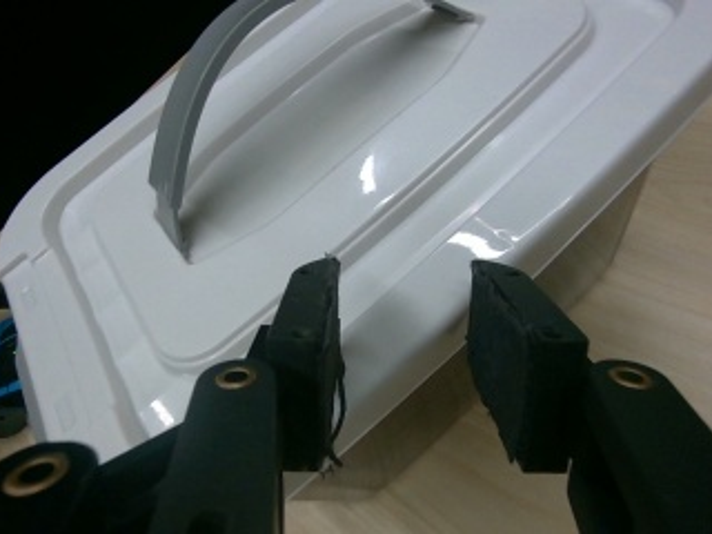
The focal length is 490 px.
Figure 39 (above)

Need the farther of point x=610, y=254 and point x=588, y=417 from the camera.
point x=610, y=254
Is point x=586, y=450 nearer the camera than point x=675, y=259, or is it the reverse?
point x=586, y=450
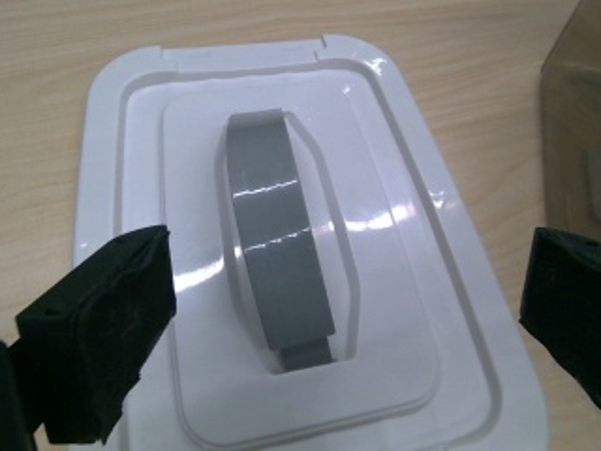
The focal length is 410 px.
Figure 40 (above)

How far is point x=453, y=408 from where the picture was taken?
150 millimetres
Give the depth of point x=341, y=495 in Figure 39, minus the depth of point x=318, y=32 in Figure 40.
-34 millimetres
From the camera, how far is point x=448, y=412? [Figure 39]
229 millimetres
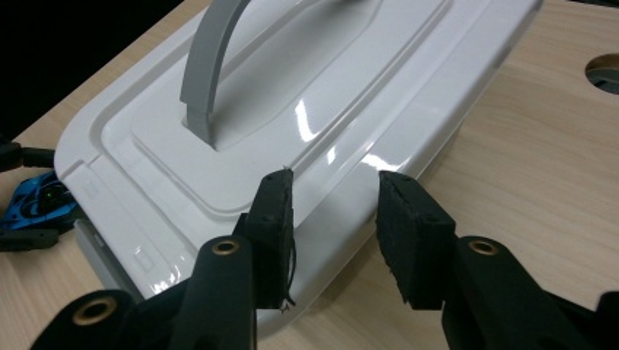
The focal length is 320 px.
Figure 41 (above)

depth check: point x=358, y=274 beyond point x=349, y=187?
yep
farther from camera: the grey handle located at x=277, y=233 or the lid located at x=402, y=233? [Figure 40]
the lid
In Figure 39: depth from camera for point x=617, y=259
241 millimetres
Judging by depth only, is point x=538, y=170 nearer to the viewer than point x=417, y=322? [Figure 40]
nope
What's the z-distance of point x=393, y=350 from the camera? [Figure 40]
158 millimetres
